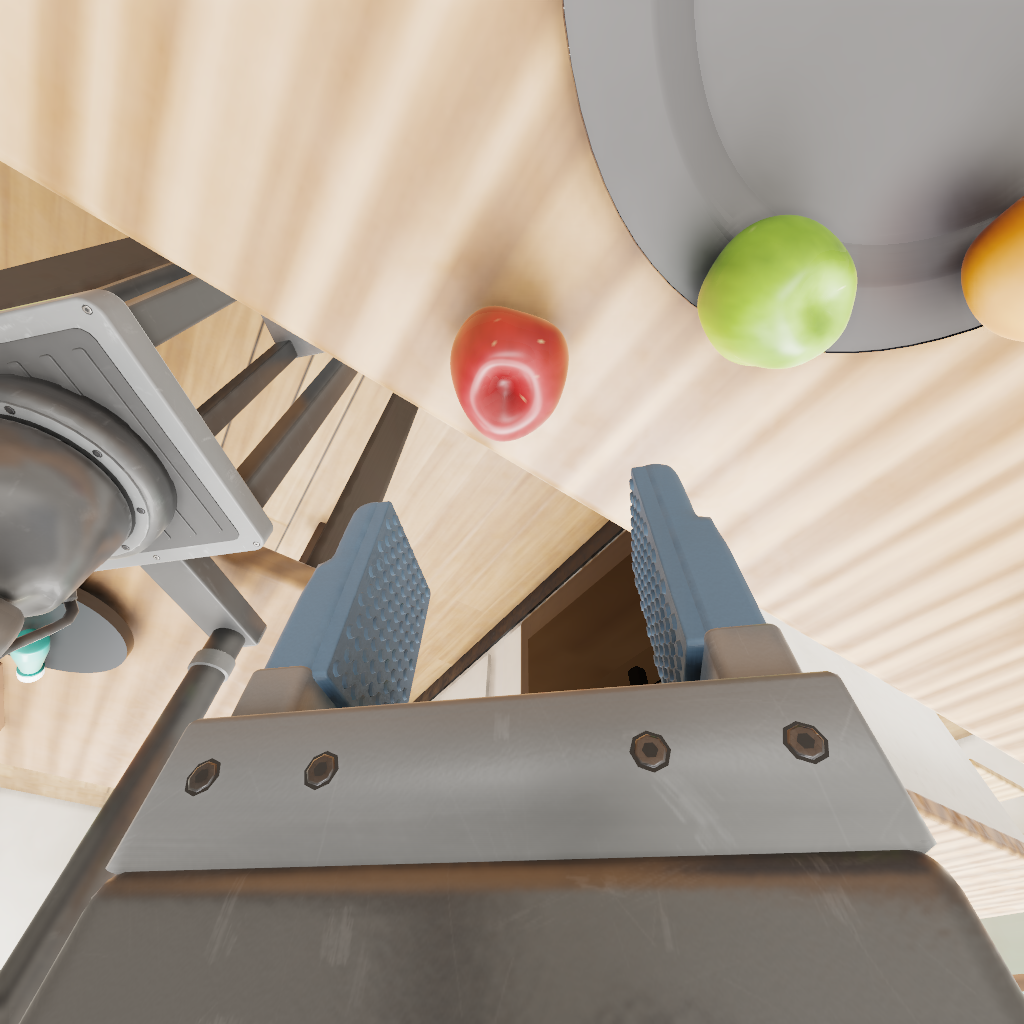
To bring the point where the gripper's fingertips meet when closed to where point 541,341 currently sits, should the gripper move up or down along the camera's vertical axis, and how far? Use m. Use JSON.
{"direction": "up", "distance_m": 0.084}

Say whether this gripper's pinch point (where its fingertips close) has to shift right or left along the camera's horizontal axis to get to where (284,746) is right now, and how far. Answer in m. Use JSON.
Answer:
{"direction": "left", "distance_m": 0.034}

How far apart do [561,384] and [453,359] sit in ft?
0.177

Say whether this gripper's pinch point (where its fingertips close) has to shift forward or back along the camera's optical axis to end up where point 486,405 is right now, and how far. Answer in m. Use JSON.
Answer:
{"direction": "forward", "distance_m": 0.090}

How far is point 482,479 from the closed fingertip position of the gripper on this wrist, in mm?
1303

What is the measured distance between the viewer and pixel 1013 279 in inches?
7.39

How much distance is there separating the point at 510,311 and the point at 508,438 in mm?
59

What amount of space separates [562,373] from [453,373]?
53 millimetres

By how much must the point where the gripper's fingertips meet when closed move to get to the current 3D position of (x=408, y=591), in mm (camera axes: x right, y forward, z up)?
(-31, -4, -15)

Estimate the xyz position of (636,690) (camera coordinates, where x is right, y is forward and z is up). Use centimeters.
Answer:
(1.7, 6.3, -2.4)

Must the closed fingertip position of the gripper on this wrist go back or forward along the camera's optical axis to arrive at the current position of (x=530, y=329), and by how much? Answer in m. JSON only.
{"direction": "forward", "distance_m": 0.078}

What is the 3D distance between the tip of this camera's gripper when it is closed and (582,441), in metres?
0.184

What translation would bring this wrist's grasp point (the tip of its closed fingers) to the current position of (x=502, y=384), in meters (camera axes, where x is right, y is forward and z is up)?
(-0.007, 0.092, 0.069)

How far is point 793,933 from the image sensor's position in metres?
0.042

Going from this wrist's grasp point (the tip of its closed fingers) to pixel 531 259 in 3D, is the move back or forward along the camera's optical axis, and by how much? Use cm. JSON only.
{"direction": "forward", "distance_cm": 10.5}

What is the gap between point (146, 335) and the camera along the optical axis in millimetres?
279

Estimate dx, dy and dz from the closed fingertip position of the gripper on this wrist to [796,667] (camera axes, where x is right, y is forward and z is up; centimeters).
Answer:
(3.9, -6.4, -1.5)

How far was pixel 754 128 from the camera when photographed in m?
0.199

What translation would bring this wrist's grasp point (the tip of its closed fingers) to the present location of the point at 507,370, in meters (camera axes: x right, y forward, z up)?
(-0.004, 0.079, 0.071)

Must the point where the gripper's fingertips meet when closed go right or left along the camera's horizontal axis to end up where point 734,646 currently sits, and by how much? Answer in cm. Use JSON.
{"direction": "right", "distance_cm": 3.2}
